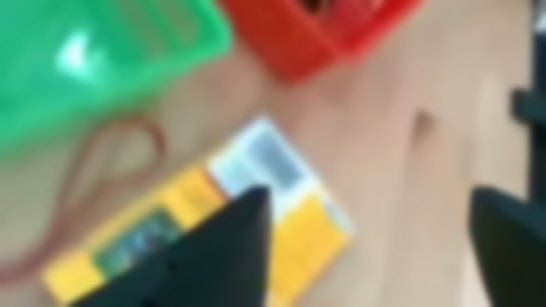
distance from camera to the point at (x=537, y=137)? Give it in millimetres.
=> 340 millimetres
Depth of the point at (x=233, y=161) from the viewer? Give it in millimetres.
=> 231 millimetres
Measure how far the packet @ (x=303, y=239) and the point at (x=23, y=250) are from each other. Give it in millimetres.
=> 108 millimetres
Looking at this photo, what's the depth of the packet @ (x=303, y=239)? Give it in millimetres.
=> 229 millimetres
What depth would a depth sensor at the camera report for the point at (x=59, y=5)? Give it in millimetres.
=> 239 millimetres
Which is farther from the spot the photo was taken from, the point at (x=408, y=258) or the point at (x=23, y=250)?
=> the point at (x=408, y=258)
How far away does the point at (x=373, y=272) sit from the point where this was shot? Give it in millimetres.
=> 250 millimetres
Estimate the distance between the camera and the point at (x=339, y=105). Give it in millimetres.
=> 282 millimetres
